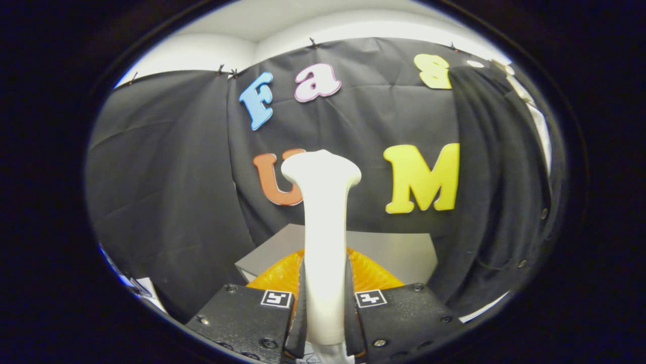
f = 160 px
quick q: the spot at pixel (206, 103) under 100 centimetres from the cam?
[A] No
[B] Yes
[B] Yes
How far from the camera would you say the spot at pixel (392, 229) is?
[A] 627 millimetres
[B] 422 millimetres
[A] 627 millimetres
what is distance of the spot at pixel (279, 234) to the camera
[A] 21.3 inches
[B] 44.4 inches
[A] 21.3 inches
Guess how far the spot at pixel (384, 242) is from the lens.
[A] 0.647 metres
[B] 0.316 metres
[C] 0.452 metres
[C] 0.452 metres
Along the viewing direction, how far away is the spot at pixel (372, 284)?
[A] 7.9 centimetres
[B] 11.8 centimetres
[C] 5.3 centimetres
[A] 7.9 centimetres
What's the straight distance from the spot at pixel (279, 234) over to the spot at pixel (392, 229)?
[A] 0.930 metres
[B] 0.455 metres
[B] 0.455 metres
